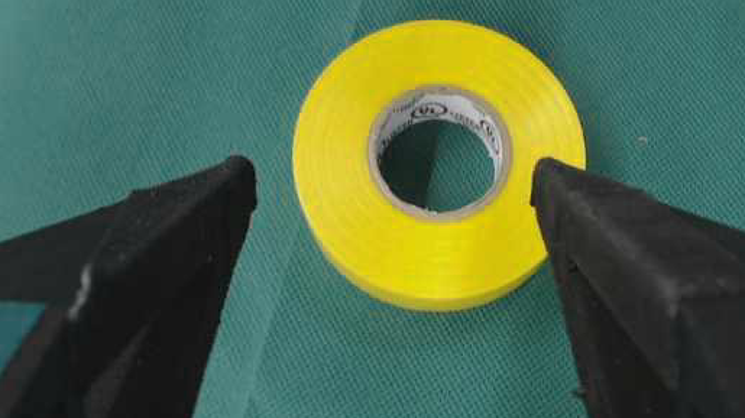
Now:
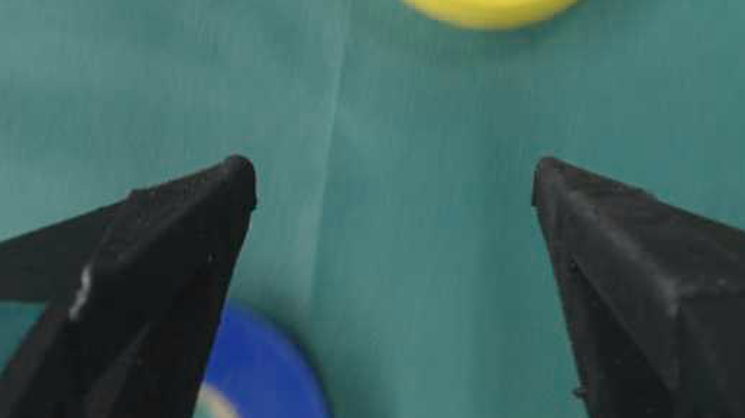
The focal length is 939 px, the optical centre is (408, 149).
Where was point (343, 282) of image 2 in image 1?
out of view
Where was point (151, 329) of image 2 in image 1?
on the gripper
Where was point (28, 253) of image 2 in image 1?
on the gripper
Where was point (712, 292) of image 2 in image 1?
on the gripper
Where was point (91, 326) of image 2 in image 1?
on the gripper
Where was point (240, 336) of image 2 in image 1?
out of view
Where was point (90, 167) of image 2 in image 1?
out of view
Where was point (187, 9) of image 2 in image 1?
hidden
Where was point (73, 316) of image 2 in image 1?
on the gripper
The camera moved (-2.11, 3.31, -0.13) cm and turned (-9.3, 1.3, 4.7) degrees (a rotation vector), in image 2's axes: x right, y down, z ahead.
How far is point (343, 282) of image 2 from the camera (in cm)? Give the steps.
In image 1: out of view, so can't triangulate
Depth by eye ≈ 23.2 cm
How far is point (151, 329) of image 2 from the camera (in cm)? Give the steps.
In image 1: it moves with the camera, so can't triangulate
Depth by eye ≈ 12.5 cm
